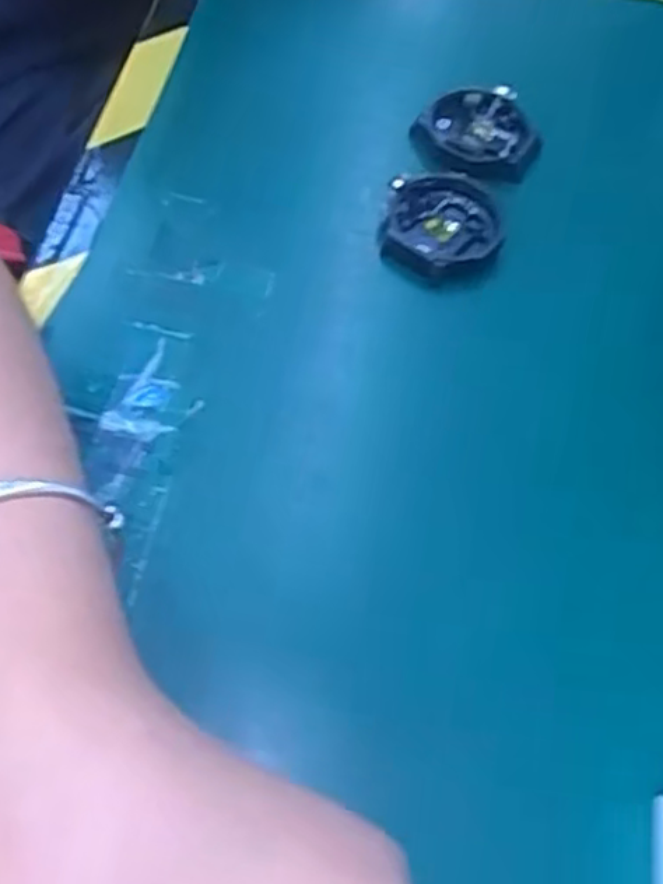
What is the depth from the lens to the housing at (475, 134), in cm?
41.2
